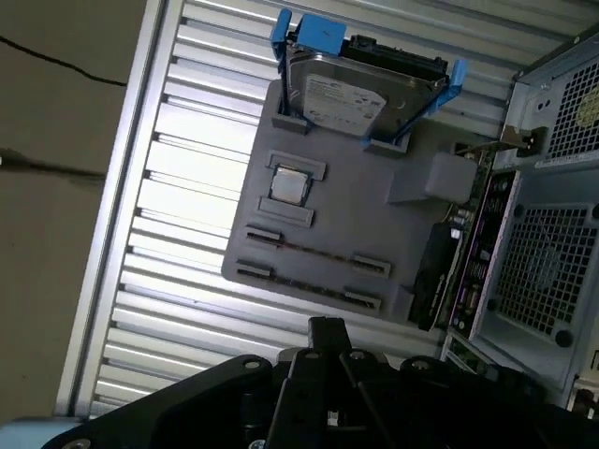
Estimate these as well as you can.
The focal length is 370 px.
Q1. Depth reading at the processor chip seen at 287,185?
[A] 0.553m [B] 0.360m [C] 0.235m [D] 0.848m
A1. [B]

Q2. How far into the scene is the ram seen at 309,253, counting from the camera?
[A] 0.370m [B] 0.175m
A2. [A]

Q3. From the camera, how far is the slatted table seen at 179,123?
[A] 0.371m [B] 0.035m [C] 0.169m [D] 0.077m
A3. [A]

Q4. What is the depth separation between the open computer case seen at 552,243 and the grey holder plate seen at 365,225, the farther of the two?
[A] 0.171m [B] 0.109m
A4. [B]

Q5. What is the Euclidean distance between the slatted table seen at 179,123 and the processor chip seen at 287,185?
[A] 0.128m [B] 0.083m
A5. [A]

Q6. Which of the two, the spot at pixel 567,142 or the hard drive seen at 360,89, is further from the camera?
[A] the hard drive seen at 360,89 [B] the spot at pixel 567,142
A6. [B]

